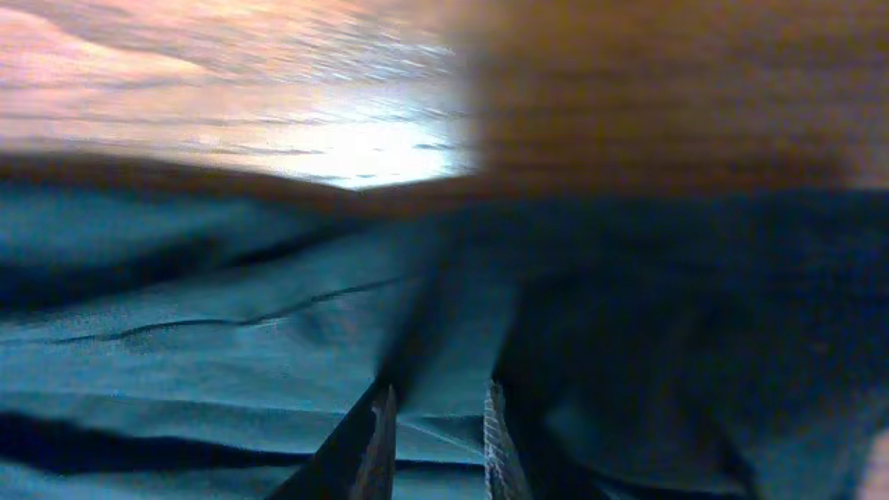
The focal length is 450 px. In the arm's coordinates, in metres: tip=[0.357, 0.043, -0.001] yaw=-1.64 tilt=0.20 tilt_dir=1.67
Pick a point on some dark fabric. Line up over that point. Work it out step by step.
Dark fabric: at (671, 321)
Going straight down, the gripper lands at: (446, 387)
Offset right in the picture ~ 0.043 m
Offset up in the picture ~ 0.023 m
Picture right, in the arm's axes = (cos(yaw), sin(yaw)) = (cos(-1.64), sin(-1.64)) = (-0.069, -0.998)
Picture up, in the arm's axes = (-sin(yaw), cos(yaw)) = (0.998, -0.069)
Move = offset right * picture right + offset up * picture up = 0.043 * (-0.069, -0.998) + 0.023 * (0.998, -0.069) = (0.020, -0.045) m
Goal = tip + move = (0.357, 0.043) + (0.020, -0.045) = (0.377, -0.002) m
Length of the move = sqrt(0.020**2 + (-0.045)**2) = 0.049 m
Lined up to begin with (within 0.02 m)? 0.049 >= 0.02, so no
